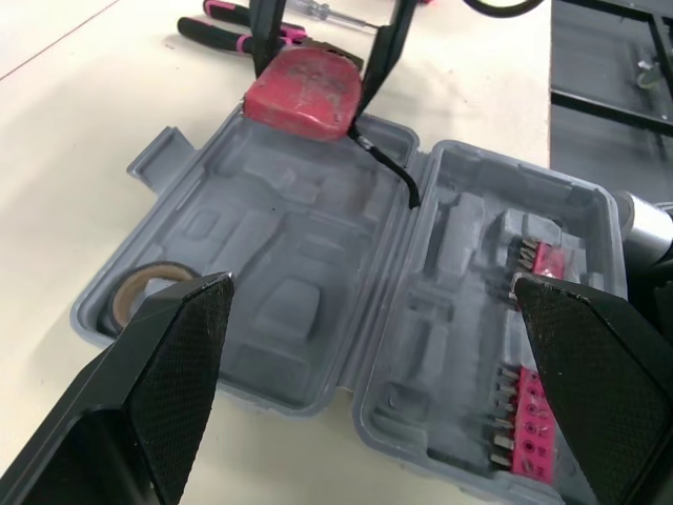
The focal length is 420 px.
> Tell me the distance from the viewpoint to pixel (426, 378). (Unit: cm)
Around 19.5 cm.
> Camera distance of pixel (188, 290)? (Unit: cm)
That's 8.1 cm.
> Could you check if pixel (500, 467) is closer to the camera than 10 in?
Yes.
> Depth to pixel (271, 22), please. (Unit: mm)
Roughly 229 mm.
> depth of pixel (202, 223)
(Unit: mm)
About 229 mm.
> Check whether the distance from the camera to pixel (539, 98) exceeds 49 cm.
No.
